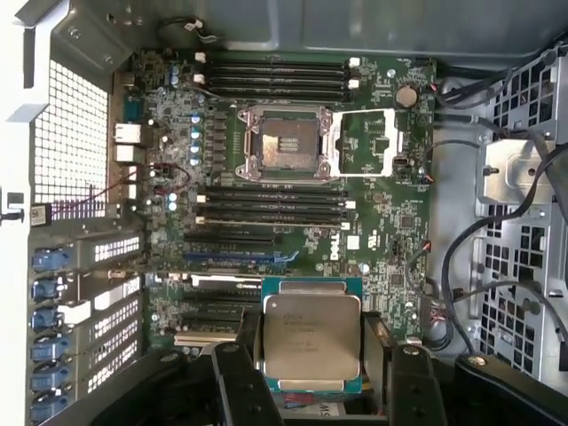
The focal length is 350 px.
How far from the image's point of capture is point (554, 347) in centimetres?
27.3

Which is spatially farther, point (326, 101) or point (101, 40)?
point (326, 101)

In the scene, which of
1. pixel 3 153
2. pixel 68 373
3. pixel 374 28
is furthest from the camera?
pixel 374 28

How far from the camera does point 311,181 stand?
13.72 inches

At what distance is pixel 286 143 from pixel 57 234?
0.210m

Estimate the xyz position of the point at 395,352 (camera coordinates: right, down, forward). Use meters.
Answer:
(0.034, 0.042, 0.109)

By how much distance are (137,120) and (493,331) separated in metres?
0.407

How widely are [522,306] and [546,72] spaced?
195 mm

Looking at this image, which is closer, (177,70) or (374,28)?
(374,28)

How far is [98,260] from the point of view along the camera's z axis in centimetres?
27.2

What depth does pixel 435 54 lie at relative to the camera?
339mm

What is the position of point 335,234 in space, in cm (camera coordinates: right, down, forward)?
(5.0, 1.7, 35.2)

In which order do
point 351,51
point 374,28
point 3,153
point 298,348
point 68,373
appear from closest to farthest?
1. point 298,348
2. point 3,153
3. point 68,373
4. point 374,28
5. point 351,51

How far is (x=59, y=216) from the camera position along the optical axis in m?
0.252

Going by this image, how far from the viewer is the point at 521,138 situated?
0.273m

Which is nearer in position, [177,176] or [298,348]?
[298,348]

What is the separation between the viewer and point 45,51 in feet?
0.706

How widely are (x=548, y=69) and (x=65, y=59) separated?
0.371 m

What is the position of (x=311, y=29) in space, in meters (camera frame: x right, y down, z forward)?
(0.024, -0.164, 0.304)

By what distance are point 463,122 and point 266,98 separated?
0.206m

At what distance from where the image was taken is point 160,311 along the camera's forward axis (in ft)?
1.172

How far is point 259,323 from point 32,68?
21.2 cm

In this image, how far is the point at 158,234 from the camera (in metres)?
0.355
